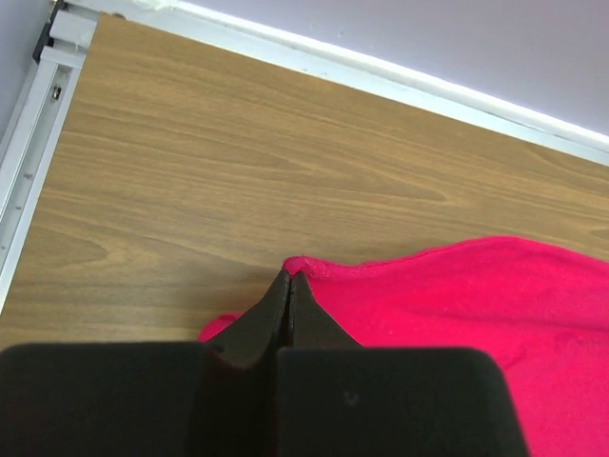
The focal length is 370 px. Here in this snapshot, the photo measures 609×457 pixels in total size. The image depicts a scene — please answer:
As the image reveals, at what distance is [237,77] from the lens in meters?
0.259

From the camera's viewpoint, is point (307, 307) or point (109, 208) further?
point (109, 208)

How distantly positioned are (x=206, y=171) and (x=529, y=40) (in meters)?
0.248

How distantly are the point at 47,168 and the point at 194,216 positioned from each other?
9.1 centimetres

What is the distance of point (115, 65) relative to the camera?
0.237m

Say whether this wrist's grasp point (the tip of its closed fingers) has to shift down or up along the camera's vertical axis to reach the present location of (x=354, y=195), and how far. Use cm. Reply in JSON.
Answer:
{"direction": "up", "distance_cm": 4.5}

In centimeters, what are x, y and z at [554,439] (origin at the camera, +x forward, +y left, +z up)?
(26.6, -17.9, -14.9)

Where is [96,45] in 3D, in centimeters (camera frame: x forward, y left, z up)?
(23.7, 13.5, 12.1)

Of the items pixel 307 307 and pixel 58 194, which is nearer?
pixel 307 307

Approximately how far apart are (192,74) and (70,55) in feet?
0.261

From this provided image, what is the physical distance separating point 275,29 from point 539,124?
0.246 m

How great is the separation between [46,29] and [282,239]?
0.213 metres

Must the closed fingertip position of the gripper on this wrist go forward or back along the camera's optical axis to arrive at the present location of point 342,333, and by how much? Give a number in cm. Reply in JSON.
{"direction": "back", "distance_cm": 6.3}

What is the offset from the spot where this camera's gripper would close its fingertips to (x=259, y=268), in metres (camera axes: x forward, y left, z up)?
(0.085, 0.024, -0.004)

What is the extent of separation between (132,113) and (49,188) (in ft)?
0.217

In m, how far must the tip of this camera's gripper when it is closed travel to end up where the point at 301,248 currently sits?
0.096

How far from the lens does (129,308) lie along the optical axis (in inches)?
8.22

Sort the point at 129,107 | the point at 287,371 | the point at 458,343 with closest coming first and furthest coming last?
the point at 287,371
the point at 129,107
the point at 458,343

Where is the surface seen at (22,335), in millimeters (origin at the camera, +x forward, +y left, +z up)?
(192, 148, -53)

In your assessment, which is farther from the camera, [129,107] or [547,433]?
[547,433]

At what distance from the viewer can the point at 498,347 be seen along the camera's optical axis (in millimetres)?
268

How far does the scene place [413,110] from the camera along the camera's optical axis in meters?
0.296

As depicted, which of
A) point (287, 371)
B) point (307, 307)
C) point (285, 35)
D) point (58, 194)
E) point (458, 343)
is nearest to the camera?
point (287, 371)

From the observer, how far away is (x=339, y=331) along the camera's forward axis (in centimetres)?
8.7

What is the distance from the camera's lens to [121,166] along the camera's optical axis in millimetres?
224

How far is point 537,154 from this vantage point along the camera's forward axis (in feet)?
1.064

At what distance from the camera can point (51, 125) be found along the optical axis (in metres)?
0.229
